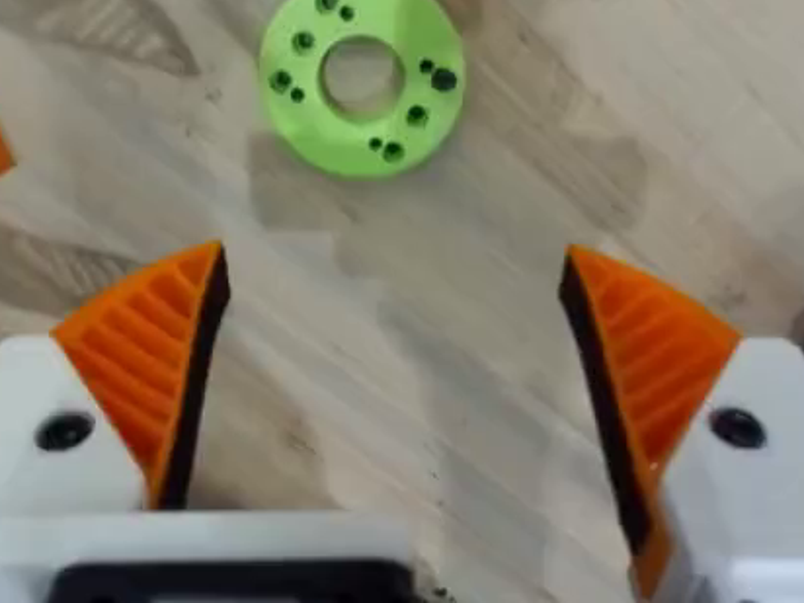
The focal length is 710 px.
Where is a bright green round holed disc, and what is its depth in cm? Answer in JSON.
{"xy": [358, 4], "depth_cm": 29.2}
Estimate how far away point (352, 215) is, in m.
0.35
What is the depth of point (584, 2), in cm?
30.9
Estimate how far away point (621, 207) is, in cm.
34.6
